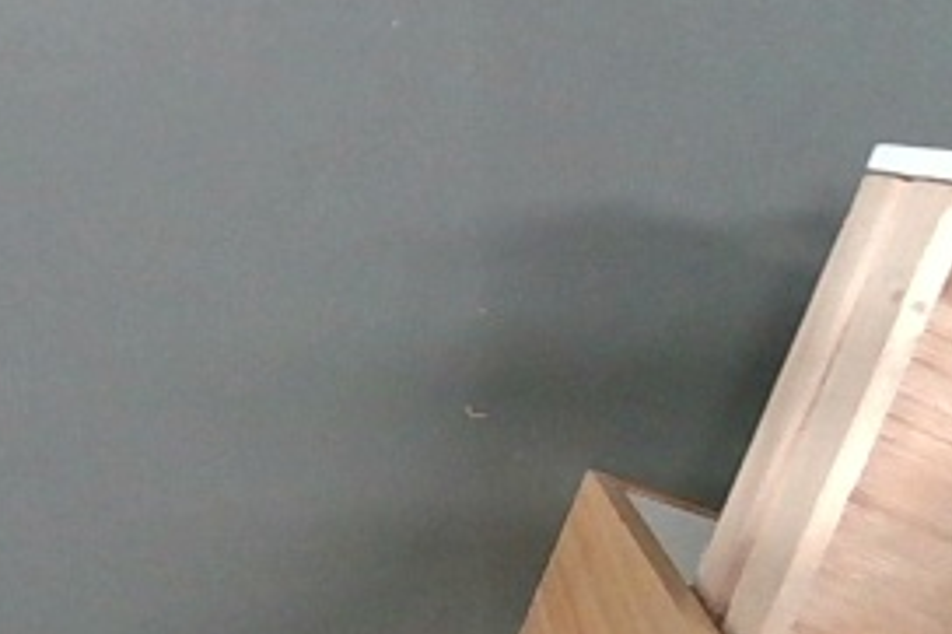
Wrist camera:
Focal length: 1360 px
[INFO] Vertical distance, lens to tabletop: 22.1 inches
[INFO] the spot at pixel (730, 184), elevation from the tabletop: 0.0 inches
